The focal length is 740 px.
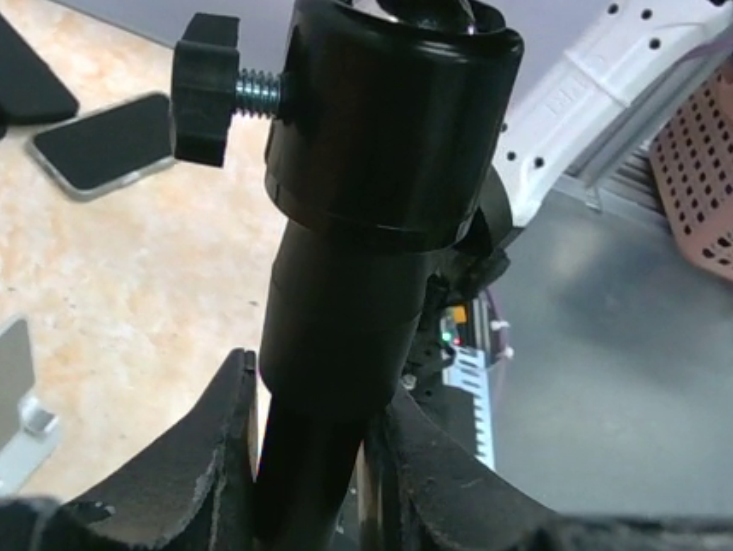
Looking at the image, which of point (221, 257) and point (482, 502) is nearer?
point (482, 502)

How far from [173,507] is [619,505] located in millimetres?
622

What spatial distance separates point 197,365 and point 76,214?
0.16m

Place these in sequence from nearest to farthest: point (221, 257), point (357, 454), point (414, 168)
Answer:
point (414, 168) < point (357, 454) < point (221, 257)

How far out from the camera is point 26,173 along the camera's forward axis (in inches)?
22.12

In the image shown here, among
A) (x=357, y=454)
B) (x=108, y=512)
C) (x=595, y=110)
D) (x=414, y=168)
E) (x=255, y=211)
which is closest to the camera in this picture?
(x=108, y=512)

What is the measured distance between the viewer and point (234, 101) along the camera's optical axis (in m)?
0.09

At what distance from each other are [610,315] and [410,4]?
2.432 feet

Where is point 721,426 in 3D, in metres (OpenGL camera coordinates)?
(0.350, -0.150, -0.755)

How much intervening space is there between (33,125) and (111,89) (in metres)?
0.09

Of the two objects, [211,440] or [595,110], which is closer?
[211,440]

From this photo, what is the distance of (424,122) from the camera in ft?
0.29

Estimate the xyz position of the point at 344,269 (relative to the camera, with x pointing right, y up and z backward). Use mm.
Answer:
(-3, 1, -99)

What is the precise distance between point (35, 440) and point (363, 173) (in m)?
0.41

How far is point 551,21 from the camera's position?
788 mm

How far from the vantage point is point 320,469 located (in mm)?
118

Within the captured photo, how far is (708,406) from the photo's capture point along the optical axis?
0.77 meters

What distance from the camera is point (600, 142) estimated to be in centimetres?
90.9

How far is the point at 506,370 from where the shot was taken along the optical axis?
66.9 cm

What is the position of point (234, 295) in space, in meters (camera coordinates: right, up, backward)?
(-0.106, -0.016, -0.584)

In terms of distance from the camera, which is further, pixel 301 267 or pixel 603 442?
pixel 603 442

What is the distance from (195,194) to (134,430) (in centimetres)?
23.1

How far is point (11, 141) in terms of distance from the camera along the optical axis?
22.57 inches
